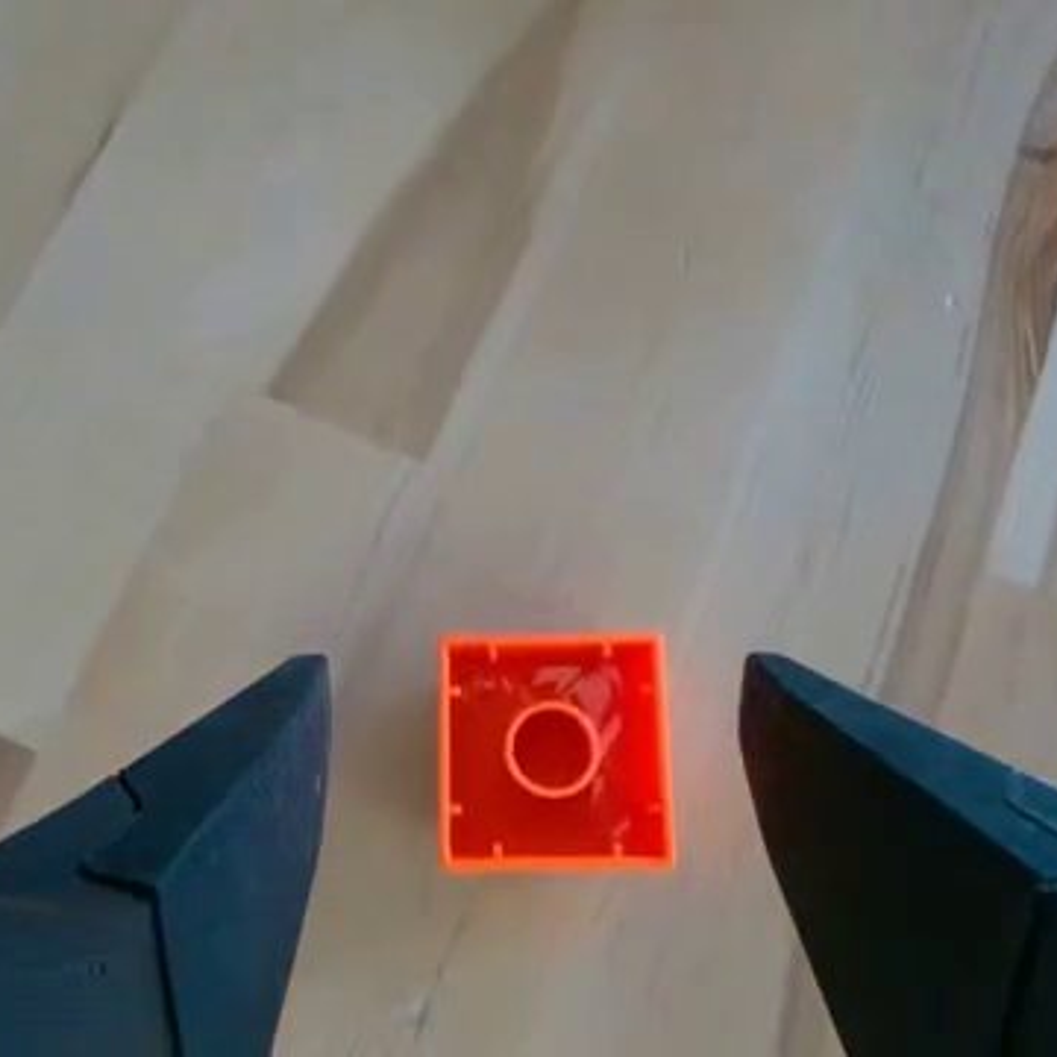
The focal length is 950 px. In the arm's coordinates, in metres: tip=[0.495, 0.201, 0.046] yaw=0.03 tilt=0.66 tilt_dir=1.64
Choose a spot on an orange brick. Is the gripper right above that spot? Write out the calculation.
Orange brick: at (559, 747)
Where the gripper would land: (539, 715)
Offset right in the image ≈ 0.003 m
Offset up in the image ≈ -0.005 m
Image right, in the arm's axes = (cos(yaw), sin(yaw)) = (cos(0.03), sin(0.03)) = (1.000, 0.030)
Image up, in the arm's axes = (-sin(yaw), cos(yaw)) = (-0.030, 1.000)
Move = offset right · image right + offset up · image up = 0.003 · (1.000, 0.030) + (-0.005) · (-0.030, 1.000) = (0.003, -0.005) m
New position = tip + move = (0.495, 0.201) + (0.003, -0.005) = (0.498, 0.196) m
Length of the move = √(0.003² + (-0.005)²) = 0.006 m
Lined up (within 0.02 m)? 0.006 < 0.02, so yes
